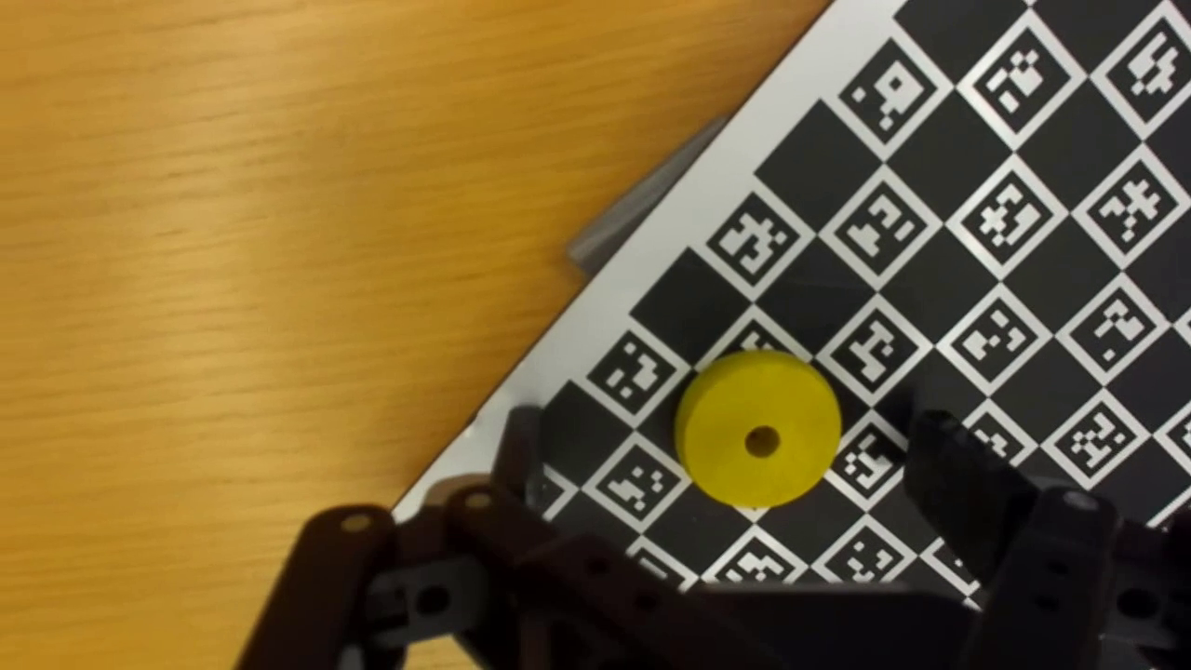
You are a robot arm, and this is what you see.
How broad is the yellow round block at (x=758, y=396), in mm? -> 37 mm.
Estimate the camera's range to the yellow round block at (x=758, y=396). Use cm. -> 15.0 cm.
